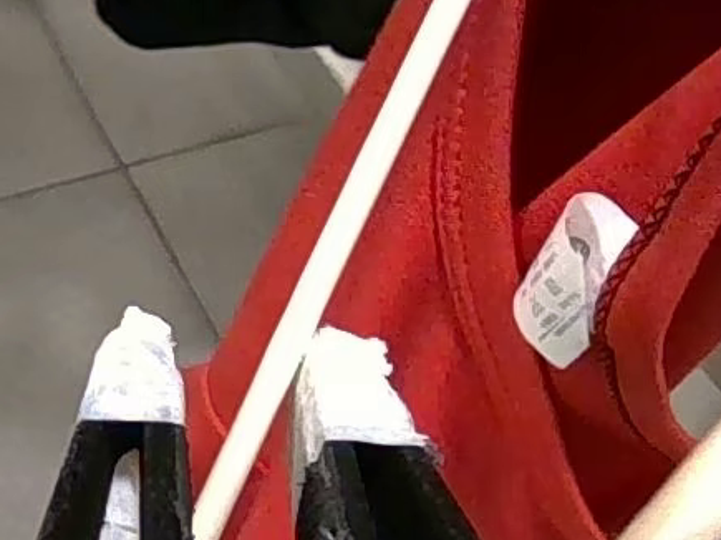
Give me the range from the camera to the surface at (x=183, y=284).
3.8 feet

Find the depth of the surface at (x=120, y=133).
4.2 feet

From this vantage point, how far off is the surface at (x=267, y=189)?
4.2 feet

